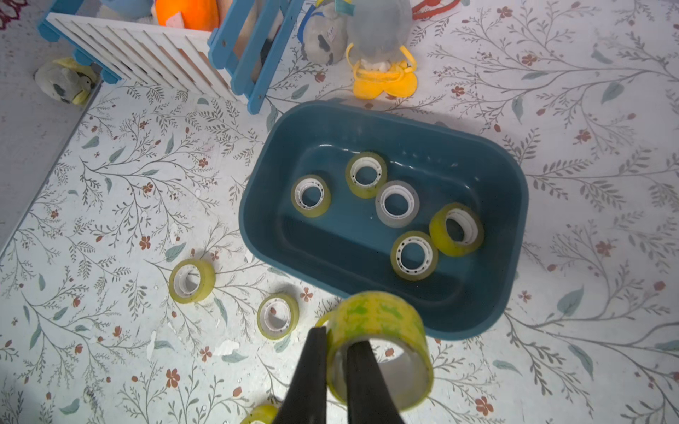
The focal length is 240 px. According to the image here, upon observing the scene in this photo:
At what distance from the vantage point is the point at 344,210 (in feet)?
0.935

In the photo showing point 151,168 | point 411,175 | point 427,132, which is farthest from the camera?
point 151,168

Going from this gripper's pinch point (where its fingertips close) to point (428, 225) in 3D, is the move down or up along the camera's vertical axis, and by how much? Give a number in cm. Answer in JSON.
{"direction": "up", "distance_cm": 3.2}

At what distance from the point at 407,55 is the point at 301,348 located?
341mm

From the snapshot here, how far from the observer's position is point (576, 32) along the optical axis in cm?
29.2

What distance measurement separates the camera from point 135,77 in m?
0.399

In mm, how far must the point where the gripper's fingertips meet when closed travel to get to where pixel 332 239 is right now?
185

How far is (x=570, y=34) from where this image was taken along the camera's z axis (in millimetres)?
293

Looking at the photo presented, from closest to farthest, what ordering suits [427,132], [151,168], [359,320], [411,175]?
[359,320] → [427,132] → [411,175] → [151,168]

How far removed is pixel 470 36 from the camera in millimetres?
315

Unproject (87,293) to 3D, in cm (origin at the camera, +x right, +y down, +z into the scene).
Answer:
(-33.8, 10.8, 32.2)

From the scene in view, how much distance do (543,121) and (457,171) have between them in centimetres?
12.2

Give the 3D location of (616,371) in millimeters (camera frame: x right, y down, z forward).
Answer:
(247, 135, 209)

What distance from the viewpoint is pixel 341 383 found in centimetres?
8.9

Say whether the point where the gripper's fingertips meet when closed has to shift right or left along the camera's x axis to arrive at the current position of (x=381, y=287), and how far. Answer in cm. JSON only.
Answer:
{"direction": "right", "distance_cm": 4.7}

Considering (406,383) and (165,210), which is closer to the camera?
(406,383)

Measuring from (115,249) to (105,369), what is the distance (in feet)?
0.456

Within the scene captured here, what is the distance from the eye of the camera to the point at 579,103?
0.888ft

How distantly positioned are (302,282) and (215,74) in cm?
27.4

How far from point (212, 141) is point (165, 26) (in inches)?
5.09

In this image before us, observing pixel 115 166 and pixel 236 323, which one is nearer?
pixel 236 323

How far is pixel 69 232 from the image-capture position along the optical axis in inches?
13.88

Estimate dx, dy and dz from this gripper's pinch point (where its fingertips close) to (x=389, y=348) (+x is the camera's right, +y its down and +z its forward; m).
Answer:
(0.054, 0.084, 0.149)

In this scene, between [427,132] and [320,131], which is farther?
[320,131]

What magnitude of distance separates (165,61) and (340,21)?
240 mm

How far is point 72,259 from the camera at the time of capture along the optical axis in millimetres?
340

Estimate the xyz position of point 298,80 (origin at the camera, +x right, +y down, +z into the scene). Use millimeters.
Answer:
(-55, -173, 348)
